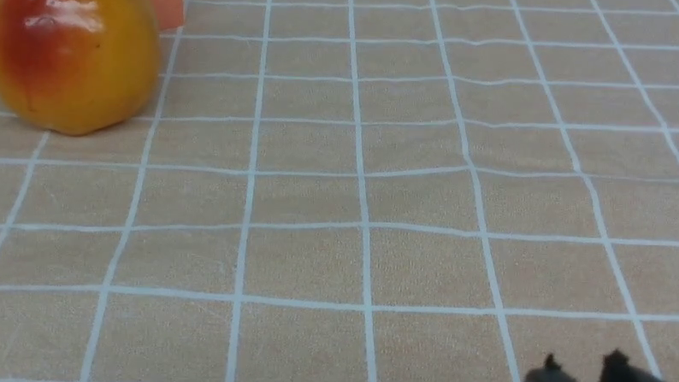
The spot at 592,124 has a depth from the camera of 39 cm.
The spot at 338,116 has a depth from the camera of 38 cm.
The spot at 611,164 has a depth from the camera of 37 cm.
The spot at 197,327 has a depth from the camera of 28 cm.
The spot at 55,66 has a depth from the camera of 32 cm.
